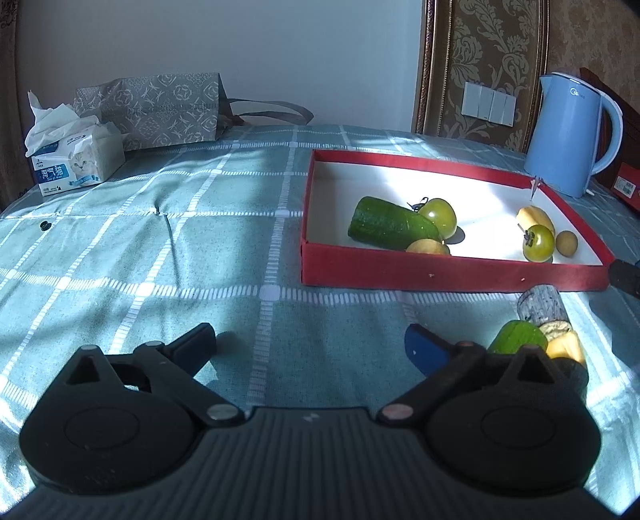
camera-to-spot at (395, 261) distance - 17.5 centimetres
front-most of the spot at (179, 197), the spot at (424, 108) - The spot at (179, 197)
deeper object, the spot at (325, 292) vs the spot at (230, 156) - The spot at (230, 156)
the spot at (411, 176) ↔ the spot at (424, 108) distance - 41.2 centimetres
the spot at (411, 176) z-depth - 32.7 centimetres
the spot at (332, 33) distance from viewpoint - 56.1 centimetres
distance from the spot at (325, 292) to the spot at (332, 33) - 65.9 centimetres
